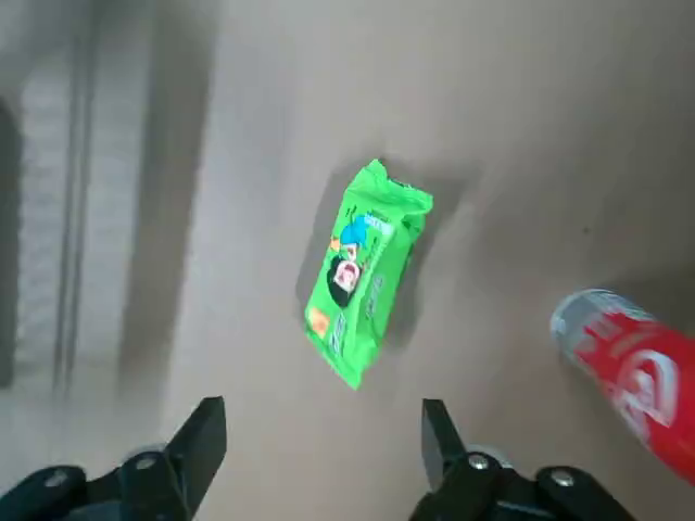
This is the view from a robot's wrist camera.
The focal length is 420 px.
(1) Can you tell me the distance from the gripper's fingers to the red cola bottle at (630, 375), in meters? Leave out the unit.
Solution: 0.151
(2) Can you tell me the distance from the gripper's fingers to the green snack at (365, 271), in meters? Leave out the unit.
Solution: 0.095
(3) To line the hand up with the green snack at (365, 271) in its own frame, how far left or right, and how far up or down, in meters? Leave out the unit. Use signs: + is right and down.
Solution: [0.017, -0.040]
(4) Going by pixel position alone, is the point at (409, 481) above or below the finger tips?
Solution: below
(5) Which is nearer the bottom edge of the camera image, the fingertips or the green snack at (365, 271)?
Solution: the fingertips
